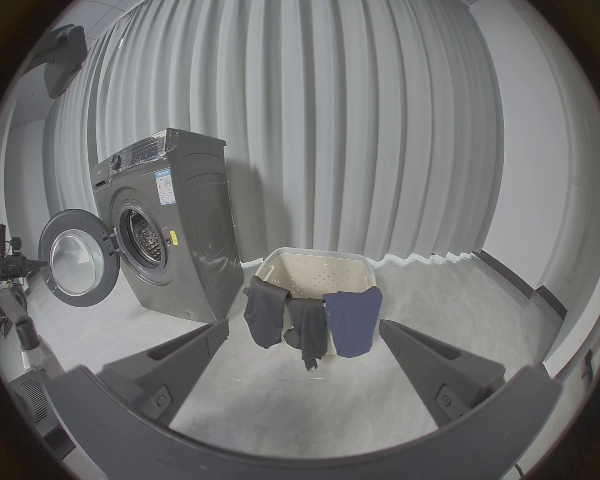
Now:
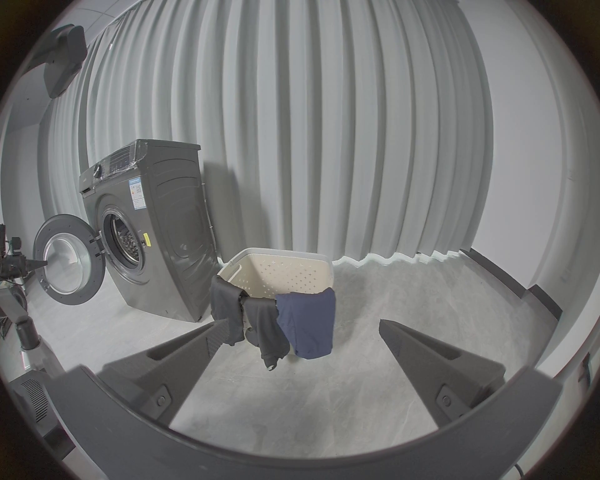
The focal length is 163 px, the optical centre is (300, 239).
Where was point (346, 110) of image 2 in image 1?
[371, 113]
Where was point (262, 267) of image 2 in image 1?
[293, 268]
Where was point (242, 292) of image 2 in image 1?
[288, 294]
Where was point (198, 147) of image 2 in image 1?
[223, 143]
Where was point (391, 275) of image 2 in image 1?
[409, 275]
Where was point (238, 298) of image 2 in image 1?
[284, 299]
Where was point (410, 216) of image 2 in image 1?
[427, 218]
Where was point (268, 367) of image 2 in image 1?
[309, 368]
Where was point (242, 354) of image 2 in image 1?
[273, 356]
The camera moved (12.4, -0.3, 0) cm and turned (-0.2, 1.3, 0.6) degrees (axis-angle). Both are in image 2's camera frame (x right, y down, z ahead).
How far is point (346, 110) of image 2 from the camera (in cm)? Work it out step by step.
Match in image 1: (371, 113)
Lens distortion: too large to triangulate
Estimated depth ≈ 76.5 cm
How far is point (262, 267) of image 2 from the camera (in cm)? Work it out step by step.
Match in image 1: (293, 268)
Lens distortion: small
With the camera's turn undone = (293, 268) rotated by (0.2, -1.3, -0.6) degrees = (290, 268)
Disparity in x = 290 - 262 = 28 px
Pixels from centre = 290 - 300 = -10 px
Depth = (focal length * move right - pixels from centre * move ahead) / disparity = (163 * 12.4 - (-10) * 0) / 28 = (2021.2 - 0) / 28 = 2021.2 / 28 = 72.2 cm
